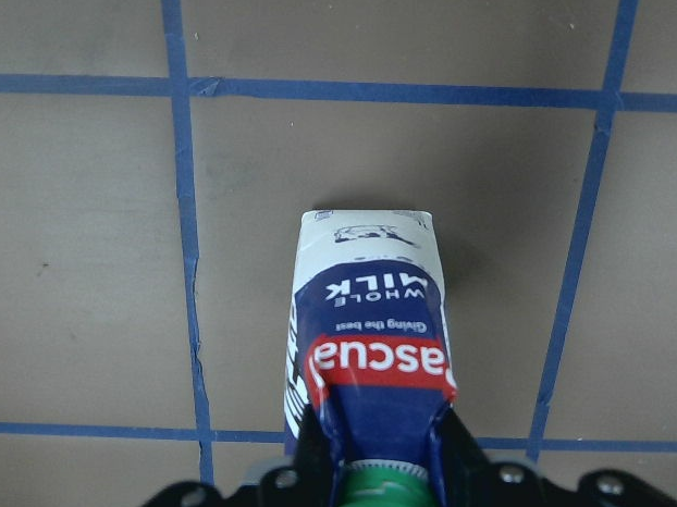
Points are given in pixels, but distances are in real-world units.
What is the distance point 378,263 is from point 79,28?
0.208m

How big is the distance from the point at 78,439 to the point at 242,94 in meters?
0.275

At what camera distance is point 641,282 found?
1.037 ft

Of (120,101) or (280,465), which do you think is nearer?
(280,465)

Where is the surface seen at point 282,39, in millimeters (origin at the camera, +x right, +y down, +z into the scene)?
(-30, -114, 268)

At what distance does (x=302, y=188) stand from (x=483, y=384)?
7.16 inches

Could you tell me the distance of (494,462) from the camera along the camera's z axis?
0.115m

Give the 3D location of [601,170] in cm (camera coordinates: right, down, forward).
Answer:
(15.2, -4.8, 29.1)

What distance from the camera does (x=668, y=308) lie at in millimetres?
322

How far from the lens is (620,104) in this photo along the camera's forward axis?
27.8 cm

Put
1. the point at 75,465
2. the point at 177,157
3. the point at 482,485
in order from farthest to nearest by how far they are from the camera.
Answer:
1. the point at 75,465
2. the point at 177,157
3. the point at 482,485

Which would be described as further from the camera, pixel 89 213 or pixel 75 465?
pixel 75 465

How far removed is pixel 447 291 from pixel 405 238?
0.110m

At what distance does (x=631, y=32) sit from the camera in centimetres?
26.4

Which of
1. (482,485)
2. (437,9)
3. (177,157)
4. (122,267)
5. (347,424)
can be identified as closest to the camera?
(482,485)

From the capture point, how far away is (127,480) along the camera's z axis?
38.1cm

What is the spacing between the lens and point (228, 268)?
31.7 centimetres

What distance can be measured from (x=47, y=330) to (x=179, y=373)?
0.090 meters

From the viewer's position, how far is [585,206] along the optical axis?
29.9 cm

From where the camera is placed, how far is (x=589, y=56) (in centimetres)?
26.9

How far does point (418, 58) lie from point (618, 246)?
167 millimetres

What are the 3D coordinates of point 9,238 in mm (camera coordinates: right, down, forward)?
(-203, -9, 312)

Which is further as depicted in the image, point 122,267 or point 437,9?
point 122,267
